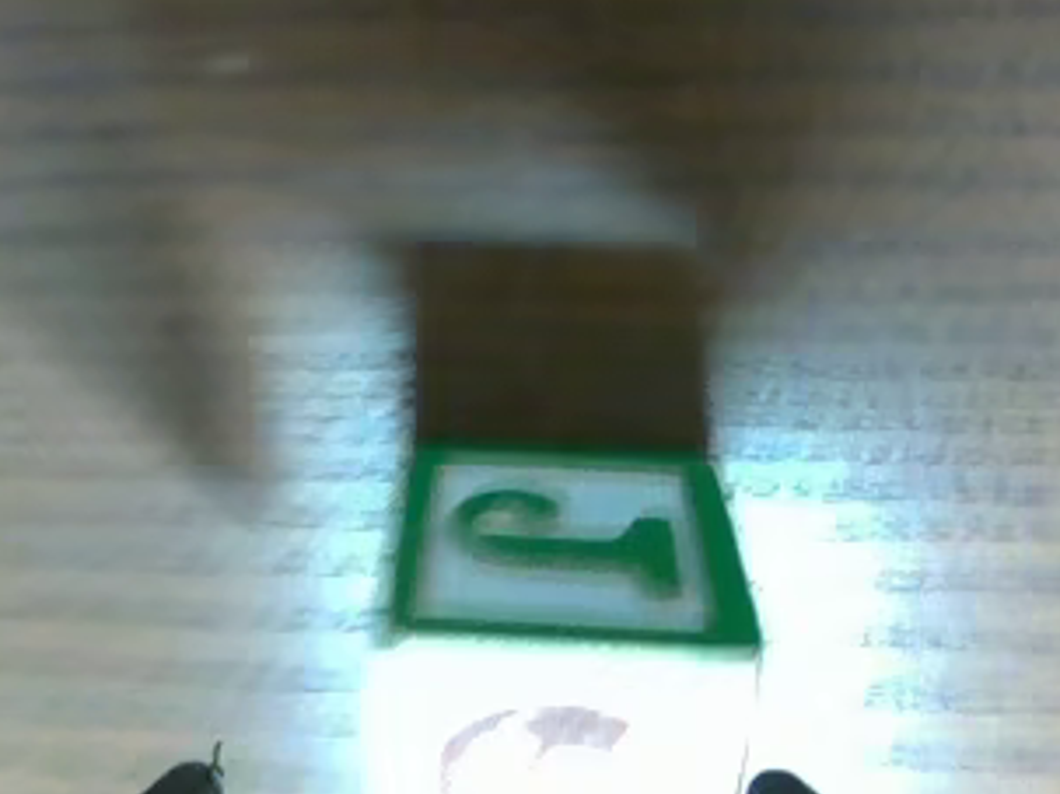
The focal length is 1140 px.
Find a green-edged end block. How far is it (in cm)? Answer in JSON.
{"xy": [561, 543], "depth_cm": 9.6}
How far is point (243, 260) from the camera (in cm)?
10.2
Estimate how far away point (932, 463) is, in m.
0.110
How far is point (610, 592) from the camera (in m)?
0.090
